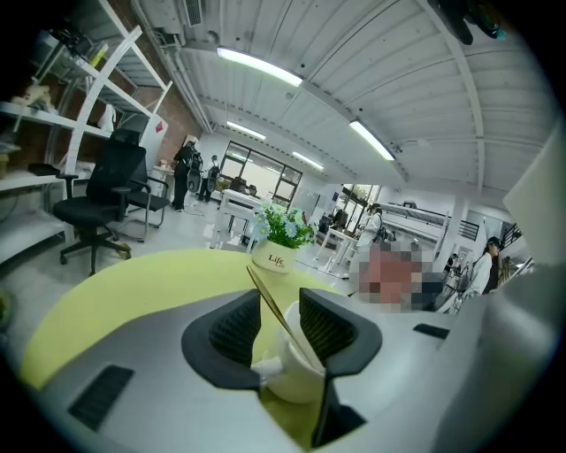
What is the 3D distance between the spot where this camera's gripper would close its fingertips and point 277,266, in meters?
0.263

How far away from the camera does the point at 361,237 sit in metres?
2.227

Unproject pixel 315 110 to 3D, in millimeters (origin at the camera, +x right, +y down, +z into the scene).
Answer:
(713, -2453, 2319)

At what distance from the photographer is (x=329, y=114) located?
228.9 centimetres

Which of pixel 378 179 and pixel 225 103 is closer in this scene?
pixel 225 103

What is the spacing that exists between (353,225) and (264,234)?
4.966 metres

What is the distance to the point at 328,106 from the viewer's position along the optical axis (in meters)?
1.817

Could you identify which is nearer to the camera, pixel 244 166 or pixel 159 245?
pixel 159 245

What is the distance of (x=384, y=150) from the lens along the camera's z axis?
205.1cm

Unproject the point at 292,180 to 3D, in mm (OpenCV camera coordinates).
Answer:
(380, -1611, 4815)

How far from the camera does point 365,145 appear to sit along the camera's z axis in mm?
2739

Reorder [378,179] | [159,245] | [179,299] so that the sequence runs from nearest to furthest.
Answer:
[179,299] < [159,245] < [378,179]

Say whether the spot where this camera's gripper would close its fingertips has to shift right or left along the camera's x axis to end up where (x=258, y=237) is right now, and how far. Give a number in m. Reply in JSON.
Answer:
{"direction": "left", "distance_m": 0.067}

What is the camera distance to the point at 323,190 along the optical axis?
4.768m

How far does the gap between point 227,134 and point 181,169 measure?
2822 mm

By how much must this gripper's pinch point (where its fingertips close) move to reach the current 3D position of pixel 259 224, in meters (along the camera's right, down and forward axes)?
(-0.063, -0.054, 0.216)

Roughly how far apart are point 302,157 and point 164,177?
13.429ft

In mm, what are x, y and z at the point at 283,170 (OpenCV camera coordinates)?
(53, -1989, 4720)

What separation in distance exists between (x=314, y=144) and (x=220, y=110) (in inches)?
119.13

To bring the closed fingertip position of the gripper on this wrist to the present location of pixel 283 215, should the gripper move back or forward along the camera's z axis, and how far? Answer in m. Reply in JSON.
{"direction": "forward", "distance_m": 0.212}

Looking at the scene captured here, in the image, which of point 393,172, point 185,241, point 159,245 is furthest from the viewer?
point 393,172

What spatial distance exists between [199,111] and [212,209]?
9.826 ft

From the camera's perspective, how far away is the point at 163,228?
1.671 metres

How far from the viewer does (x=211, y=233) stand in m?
2.369

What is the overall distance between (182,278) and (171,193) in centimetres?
397.7

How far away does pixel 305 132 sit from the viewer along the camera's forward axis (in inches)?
132.02

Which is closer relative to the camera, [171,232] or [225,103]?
[171,232]
